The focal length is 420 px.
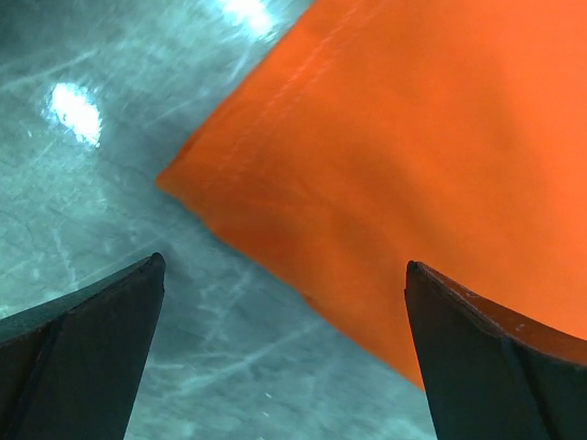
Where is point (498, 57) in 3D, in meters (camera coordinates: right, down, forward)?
(0.075, -0.060, 0.152)

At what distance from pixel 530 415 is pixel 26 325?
96mm

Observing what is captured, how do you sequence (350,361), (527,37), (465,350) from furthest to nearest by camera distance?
(350,361)
(527,37)
(465,350)

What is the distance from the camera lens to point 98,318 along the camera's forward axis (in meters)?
0.10

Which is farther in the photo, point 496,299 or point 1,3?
point 496,299

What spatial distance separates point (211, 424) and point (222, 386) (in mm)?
21

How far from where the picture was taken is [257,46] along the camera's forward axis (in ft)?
0.45

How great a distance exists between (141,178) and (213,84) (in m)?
0.04

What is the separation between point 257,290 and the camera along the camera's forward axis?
0.17 metres

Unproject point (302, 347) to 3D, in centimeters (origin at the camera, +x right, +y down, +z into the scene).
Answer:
(0.4, 5.5, 18.1)

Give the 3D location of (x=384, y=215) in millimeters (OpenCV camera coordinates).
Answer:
(36, -2, 165)

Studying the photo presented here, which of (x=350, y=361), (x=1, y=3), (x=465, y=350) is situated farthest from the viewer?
(x=350, y=361)

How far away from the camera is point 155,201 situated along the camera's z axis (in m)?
0.15

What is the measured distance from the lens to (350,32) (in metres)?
0.14

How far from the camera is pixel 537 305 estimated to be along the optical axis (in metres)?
0.20

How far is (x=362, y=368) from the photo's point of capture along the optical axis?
19.0 cm

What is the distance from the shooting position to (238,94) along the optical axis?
0.14 m

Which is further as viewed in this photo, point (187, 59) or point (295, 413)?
point (295, 413)

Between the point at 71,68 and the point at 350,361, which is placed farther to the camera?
the point at 350,361

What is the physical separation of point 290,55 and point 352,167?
4.6 cm

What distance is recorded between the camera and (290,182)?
0.15 meters

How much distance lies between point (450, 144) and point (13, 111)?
0.15m

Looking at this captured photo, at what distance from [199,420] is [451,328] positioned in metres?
0.13
